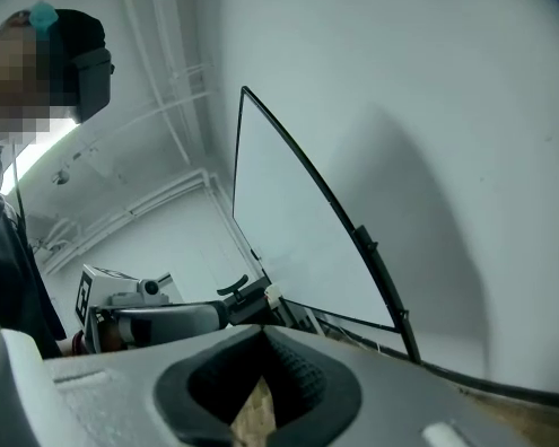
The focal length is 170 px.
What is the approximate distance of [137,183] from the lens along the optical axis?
248.8cm

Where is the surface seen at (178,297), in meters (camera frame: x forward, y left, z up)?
(2.142, 1.490, -1.082)

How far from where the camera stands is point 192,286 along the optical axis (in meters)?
2.212

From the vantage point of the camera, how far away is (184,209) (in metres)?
2.543

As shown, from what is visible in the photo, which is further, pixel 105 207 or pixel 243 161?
pixel 105 207

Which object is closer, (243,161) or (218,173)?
(243,161)

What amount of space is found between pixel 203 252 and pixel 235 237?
1.756 feet

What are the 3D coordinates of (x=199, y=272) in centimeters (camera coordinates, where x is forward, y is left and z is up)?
(229.7, 118.5, -71.6)

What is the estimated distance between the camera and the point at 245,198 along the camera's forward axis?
1.016m

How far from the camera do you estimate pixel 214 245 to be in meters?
2.470

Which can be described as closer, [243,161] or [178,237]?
[243,161]

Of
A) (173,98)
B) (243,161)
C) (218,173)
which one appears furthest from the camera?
(218,173)

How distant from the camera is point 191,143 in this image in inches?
98.52

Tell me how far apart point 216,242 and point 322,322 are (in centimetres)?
192.5

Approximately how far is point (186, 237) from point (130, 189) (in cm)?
152.8

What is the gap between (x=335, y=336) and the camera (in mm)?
1735

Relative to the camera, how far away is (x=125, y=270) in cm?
203.5

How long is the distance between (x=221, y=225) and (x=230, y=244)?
1.126 ft

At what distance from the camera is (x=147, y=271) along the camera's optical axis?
6.960 ft

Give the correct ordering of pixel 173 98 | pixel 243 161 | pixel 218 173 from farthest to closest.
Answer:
1. pixel 218 173
2. pixel 173 98
3. pixel 243 161

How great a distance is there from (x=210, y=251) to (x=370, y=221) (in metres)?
2.229

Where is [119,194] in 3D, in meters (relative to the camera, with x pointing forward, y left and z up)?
(2.342, 2.843, 0.602)

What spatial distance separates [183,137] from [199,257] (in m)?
1.992
